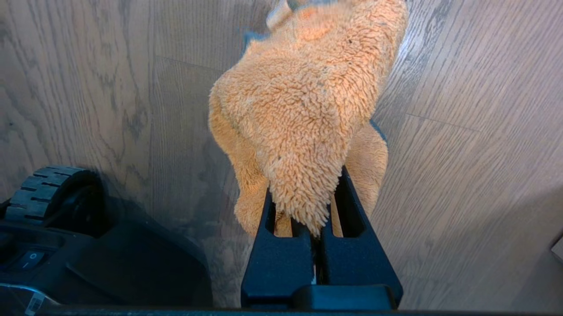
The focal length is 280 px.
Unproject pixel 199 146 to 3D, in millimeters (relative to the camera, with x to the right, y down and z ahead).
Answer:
(-137, -23, 470)

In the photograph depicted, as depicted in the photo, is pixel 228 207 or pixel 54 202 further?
pixel 228 207

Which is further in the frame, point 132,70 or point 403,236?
point 403,236

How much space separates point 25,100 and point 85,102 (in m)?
0.096

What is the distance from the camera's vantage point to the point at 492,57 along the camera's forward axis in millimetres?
371

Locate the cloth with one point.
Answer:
(303, 110)

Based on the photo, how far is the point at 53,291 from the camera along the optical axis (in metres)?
0.294

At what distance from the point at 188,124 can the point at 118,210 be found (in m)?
0.244

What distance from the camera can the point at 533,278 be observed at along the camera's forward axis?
1.794 ft

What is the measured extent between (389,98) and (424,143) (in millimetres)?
95

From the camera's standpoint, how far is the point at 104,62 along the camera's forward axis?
1.364 feet

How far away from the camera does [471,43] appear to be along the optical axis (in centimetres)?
36.4

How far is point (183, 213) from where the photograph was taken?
537 millimetres

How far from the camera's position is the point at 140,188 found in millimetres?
518

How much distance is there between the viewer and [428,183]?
467 millimetres

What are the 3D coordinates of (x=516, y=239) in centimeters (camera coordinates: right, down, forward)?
(42.7, 14.5, 51.0)

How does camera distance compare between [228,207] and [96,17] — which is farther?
[228,207]

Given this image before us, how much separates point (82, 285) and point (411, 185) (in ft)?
1.578
